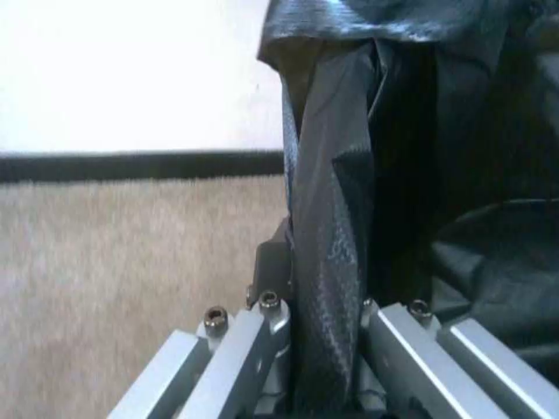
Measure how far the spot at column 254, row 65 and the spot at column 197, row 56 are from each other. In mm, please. 98
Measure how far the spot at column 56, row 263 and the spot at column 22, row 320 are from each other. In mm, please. 79
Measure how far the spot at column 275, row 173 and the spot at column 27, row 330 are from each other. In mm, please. 486
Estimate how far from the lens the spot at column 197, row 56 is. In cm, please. 48.1
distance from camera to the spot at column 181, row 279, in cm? 50.5
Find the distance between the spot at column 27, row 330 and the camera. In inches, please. 17.0
